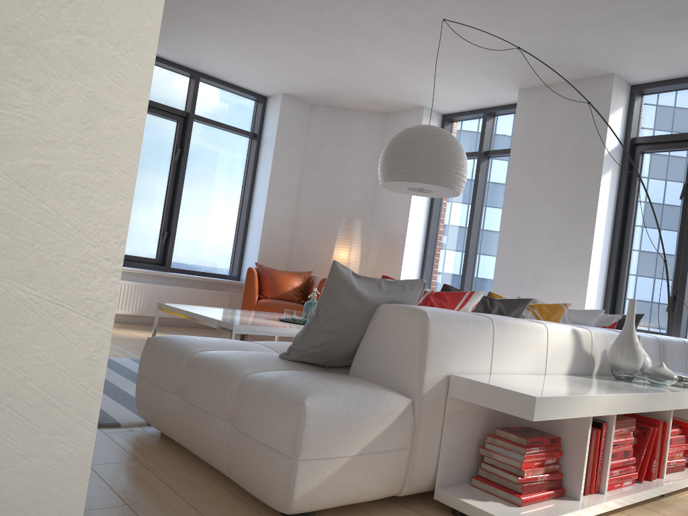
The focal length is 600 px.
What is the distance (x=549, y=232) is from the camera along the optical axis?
5.68 m

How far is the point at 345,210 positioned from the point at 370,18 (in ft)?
9.78

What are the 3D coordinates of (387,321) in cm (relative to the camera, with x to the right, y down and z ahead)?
(17, 24, 228)

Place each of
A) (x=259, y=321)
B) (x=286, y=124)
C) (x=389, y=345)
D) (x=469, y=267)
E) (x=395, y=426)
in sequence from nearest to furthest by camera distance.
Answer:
(x=395, y=426) < (x=389, y=345) < (x=259, y=321) < (x=469, y=267) < (x=286, y=124)

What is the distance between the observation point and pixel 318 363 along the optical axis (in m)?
2.44

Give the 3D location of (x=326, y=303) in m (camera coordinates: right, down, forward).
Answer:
(-0.07, 0.17, 2.29)

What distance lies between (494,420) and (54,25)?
2.36 m

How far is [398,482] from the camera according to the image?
82.0 inches

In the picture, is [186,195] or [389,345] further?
[186,195]

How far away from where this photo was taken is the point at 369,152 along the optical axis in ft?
25.1

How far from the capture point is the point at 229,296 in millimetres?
7170

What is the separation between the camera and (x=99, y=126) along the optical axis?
0.31 metres

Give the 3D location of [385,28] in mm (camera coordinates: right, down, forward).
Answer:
(357, -1985, 5154)

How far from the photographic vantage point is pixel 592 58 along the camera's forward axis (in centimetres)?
515

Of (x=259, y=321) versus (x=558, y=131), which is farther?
(x=558, y=131)

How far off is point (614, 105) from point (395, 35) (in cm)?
210

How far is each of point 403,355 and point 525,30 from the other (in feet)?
11.9

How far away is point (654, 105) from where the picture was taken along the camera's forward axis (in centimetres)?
556

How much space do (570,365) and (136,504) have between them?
1.96 meters

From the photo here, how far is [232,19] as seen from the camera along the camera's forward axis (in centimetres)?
542

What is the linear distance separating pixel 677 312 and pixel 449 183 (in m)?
2.68

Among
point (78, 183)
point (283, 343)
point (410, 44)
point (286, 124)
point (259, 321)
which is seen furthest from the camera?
point (286, 124)

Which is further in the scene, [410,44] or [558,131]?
[558,131]
